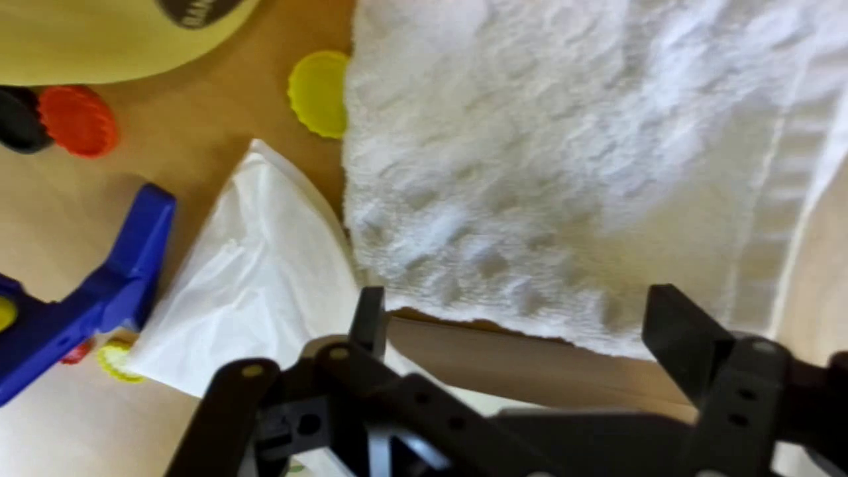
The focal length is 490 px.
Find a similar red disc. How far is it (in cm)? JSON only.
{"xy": [79, 122], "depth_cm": 21.1}
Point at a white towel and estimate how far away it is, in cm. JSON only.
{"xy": [517, 159], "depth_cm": 17.1}
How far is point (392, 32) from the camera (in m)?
0.148
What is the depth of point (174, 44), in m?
0.164
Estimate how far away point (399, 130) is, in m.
0.168
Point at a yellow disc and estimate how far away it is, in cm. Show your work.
Location: (319, 92)
Edges: (316, 133), (318, 51)
Size in the image = sqrt((318 - 316)**2 + (133 - 51)**2) = 82 px
Real size ~ 3.1 cm
Depth = focal length * real size / size in the image = 490 * 3.1 / 82 = 18.5 cm
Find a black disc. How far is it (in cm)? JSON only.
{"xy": [21, 120], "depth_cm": 21.5}
